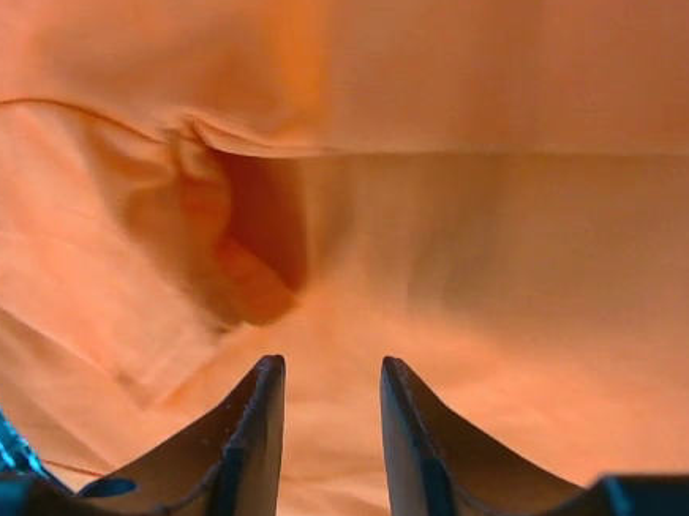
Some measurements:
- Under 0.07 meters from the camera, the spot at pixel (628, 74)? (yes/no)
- No
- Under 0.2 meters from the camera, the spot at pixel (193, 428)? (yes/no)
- Yes
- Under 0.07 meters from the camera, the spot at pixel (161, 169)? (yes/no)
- No
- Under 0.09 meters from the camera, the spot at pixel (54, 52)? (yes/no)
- No
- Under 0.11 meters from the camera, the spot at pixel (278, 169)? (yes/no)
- No
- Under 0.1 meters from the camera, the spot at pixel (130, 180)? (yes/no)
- No
